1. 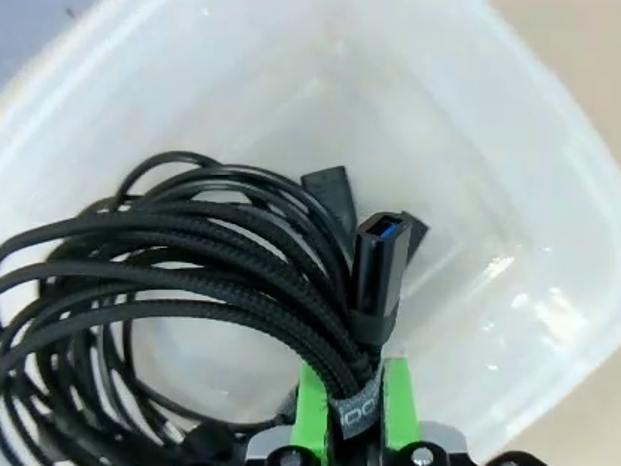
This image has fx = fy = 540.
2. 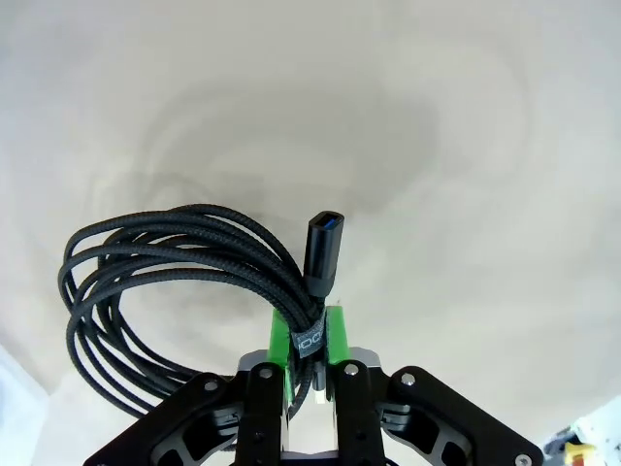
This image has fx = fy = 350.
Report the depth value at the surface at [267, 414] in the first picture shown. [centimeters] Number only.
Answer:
29.3
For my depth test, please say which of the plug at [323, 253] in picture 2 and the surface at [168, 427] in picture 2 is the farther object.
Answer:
plug at [323, 253] in picture 2
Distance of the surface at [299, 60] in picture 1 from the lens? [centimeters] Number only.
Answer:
27.4
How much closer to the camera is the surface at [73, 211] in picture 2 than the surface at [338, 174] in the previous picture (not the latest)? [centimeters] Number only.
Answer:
8.4
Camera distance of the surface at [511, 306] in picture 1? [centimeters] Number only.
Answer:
27.8
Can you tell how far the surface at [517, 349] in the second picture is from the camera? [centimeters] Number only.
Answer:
22.8
